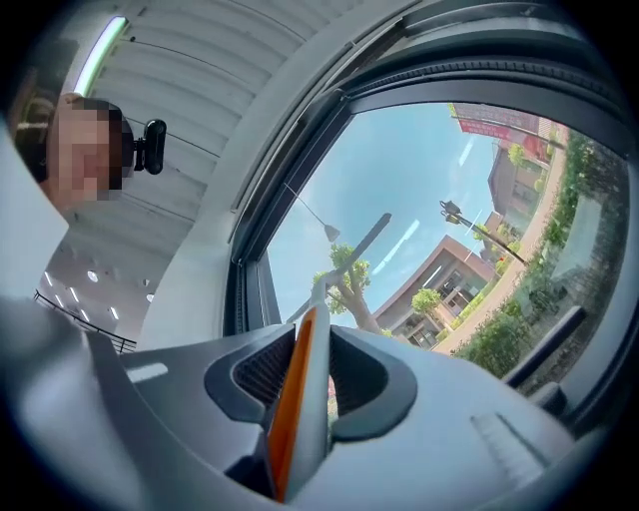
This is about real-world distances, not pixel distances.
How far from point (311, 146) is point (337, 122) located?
146mm

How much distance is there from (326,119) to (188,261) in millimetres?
765

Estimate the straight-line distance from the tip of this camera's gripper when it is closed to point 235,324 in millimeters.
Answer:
428

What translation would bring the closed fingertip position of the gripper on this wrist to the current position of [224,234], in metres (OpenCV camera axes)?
(-0.544, -0.167, 0.711)

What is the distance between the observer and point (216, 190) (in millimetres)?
1120

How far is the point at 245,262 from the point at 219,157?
1160 millimetres

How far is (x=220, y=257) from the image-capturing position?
2.141ft

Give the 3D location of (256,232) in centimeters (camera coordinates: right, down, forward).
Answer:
(-24.5, -8.6, 58.6)

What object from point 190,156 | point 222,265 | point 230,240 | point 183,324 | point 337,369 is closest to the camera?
point 337,369

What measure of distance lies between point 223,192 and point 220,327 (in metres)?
1.14

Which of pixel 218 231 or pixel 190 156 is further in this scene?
pixel 190 156

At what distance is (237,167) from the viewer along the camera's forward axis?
1.04 meters

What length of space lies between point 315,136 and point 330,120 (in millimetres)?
81

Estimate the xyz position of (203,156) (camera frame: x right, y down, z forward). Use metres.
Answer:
(-1.014, -0.870, 1.024)

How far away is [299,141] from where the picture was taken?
47.1 centimetres

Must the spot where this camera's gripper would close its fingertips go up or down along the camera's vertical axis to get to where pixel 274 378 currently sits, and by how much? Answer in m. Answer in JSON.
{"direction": "down", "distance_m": 0.022}

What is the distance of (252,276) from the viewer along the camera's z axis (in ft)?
1.94

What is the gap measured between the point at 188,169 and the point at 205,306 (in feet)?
4.53

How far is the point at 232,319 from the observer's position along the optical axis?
0.43 m

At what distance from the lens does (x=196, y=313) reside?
15.26 inches

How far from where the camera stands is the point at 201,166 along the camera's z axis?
1.06 metres

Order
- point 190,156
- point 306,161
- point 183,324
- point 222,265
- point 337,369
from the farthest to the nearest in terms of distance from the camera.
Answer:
point 190,156 > point 222,265 > point 306,161 > point 183,324 > point 337,369

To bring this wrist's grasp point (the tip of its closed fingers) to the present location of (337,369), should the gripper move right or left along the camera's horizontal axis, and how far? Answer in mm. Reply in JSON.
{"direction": "right", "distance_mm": 21}

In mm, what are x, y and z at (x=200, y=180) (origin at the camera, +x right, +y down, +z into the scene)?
(-1091, -687, 1130)

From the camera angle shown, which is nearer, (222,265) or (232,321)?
(232,321)

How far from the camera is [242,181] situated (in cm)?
107.0

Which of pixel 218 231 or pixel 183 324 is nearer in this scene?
pixel 183 324
